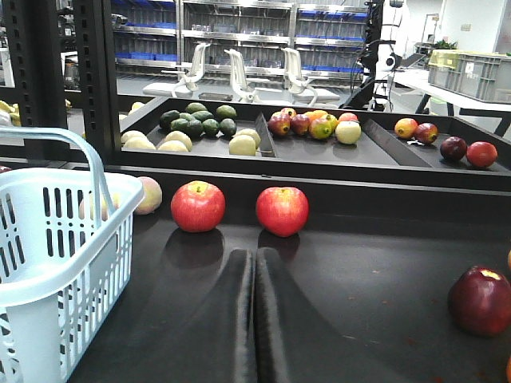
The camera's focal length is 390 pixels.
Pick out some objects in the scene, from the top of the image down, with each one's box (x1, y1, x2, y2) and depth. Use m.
1. red apple: [280, 107, 297, 119], 1.498 m
2. orange fruit: [303, 109, 328, 122], 1.463 m
3. green avocado: [159, 110, 180, 132], 1.344 m
4. red apple: [267, 113, 291, 136], 1.364 m
5. red apple: [337, 113, 358, 122], 1.485 m
6. dark red apple: [290, 114, 311, 136], 1.402 m
7. orange fruit: [309, 116, 332, 140], 1.364 m
8. orange fruit: [394, 118, 418, 139], 1.435 m
9. dark red apple: [414, 123, 438, 144], 1.376 m
10. white plastic basket: [0, 127, 144, 383], 0.583 m
11. dark red apple: [440, 136, 467, 161], 1.201 m
12. red apple: [466, 141, 497, 168], 1.151 m
13. red apple: [170, 180, 225, 232], 0.688 m
14. red apple: [256, 187, 309, 237], 0.698 m
15. dark red apple: [448, 266, 511, 337], 0.488 m

